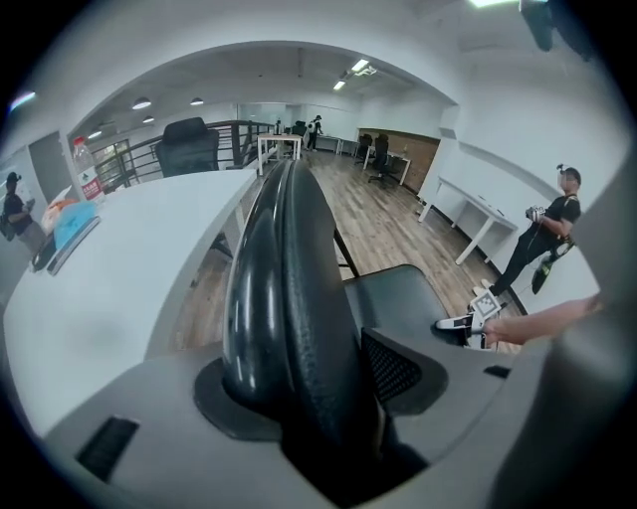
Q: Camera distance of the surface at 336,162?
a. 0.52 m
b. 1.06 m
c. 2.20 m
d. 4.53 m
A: d. 4.53 m
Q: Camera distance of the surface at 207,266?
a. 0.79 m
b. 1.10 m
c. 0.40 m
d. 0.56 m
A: b. 1.10 m
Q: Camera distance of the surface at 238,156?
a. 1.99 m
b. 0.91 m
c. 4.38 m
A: a. 1.99 m
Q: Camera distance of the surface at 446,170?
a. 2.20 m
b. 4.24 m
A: a. 2.20 m
